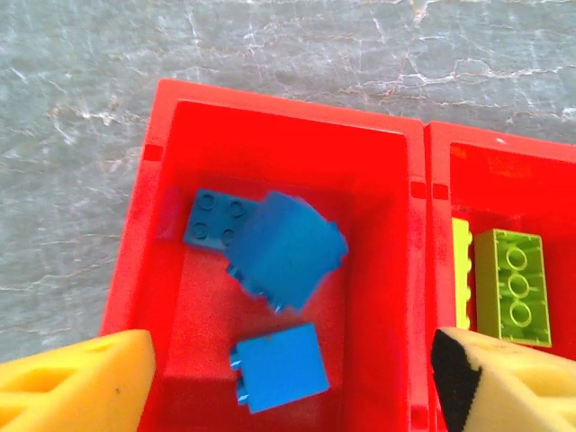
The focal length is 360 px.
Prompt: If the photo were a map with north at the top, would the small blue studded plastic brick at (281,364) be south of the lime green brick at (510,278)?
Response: Yes

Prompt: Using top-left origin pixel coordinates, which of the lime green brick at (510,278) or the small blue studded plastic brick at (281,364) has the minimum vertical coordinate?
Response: The lime green brick

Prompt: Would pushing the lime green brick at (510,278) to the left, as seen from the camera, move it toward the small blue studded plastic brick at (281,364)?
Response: Yes

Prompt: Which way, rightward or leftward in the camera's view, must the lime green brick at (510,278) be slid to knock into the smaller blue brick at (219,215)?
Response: Leftward

